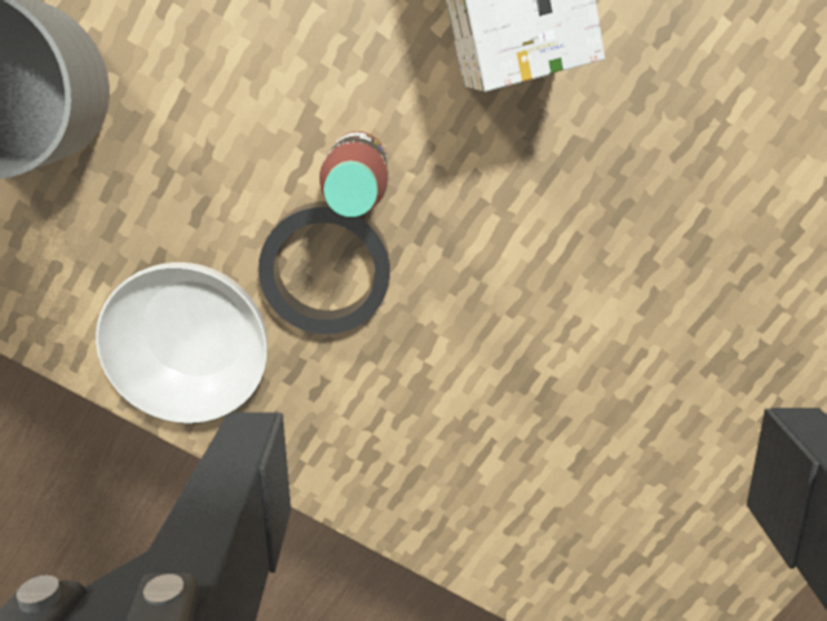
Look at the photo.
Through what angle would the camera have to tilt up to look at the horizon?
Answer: 71°
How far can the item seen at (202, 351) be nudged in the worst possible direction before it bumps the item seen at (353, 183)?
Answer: 0.10 meters
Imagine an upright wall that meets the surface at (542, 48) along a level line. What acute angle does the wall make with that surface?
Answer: 90°
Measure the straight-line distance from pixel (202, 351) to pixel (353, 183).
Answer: 0.24 meters
